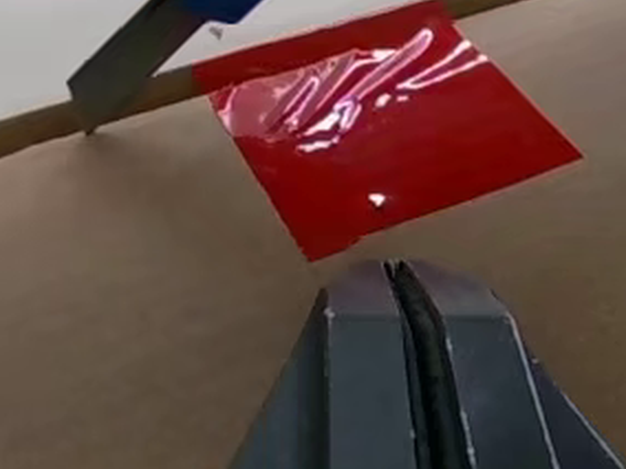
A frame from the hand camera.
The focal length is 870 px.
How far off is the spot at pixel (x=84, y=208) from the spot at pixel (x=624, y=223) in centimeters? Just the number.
7.7
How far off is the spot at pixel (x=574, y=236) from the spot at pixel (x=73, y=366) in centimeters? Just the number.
6.8
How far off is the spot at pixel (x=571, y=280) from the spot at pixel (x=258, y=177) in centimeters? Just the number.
4.7
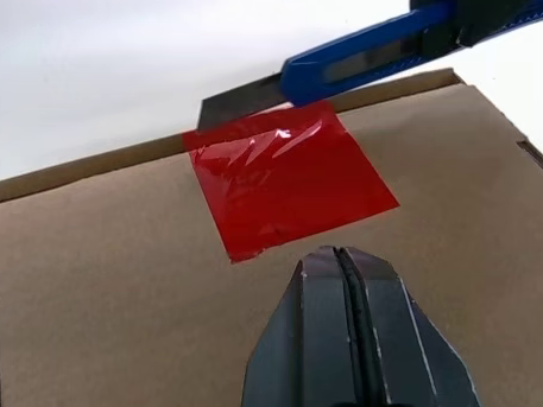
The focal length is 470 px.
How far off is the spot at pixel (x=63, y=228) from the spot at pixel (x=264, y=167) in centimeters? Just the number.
5.8
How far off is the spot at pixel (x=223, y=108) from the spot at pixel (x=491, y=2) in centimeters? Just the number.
7.0
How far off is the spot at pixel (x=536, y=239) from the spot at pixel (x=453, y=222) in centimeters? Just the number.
2.3
